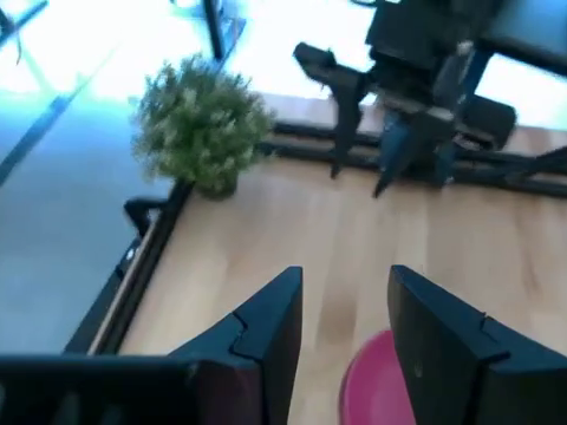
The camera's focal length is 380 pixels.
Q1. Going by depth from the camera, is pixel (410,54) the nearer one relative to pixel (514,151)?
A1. yep

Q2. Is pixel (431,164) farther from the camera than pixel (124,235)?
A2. nope

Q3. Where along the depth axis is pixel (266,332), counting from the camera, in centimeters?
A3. 6.6 centimetres

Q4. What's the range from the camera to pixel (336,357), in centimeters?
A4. 47.3 centimetres

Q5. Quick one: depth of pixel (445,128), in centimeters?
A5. 32.1 centimetres

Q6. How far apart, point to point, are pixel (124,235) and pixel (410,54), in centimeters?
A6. 149.9 centimetres

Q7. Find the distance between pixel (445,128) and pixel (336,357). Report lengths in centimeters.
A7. 30.6 centimetres

